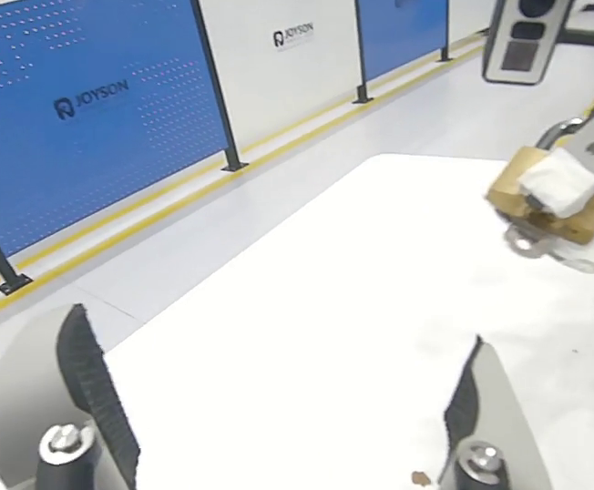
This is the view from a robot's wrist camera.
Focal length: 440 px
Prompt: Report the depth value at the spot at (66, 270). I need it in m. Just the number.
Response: 2.03

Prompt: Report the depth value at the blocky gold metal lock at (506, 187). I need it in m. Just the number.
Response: 0.19

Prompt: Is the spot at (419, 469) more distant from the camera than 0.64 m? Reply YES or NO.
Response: NO

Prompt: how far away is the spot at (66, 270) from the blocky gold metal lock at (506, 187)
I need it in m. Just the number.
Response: 2.19

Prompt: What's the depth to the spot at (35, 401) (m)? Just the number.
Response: 0.08

